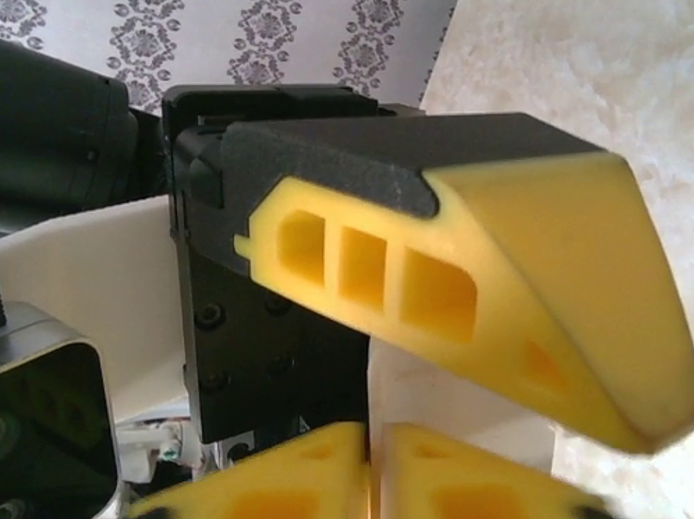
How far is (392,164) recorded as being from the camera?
0.215ft

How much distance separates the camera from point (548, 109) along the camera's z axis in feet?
1.624

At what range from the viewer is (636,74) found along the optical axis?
410 millimetres

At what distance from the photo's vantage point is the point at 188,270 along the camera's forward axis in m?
0.110

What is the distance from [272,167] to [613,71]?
0.440m

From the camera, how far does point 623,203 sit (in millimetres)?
66

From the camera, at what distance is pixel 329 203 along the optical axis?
74 millimetres

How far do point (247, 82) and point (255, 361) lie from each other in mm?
637

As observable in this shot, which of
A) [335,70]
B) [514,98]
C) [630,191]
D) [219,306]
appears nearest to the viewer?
[630,191]

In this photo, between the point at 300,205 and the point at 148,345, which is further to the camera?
the point at 148,345

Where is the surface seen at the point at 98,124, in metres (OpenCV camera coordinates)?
(-0.072, -0.039, 0.160)

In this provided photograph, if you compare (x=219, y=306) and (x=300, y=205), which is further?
(x=219, y=306)

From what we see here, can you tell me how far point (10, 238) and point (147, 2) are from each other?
0.609m

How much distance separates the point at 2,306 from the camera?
0.096 m

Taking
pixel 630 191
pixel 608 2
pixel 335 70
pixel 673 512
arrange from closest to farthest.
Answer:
pixel 630 191 < pixel 673 512 < pixel 608 2 < pixel 335 70

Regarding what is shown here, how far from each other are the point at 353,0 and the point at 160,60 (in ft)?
0.820

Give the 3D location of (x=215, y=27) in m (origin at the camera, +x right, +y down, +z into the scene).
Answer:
(-0.158, -0.279, 0.654)

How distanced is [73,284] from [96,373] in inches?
0.81

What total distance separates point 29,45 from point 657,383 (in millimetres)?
708

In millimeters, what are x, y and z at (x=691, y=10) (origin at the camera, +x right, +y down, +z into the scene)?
(247, -179, 373)

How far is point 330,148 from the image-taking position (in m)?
0.072

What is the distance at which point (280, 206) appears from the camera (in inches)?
3.17

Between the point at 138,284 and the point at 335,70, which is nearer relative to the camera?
the point at 138,284
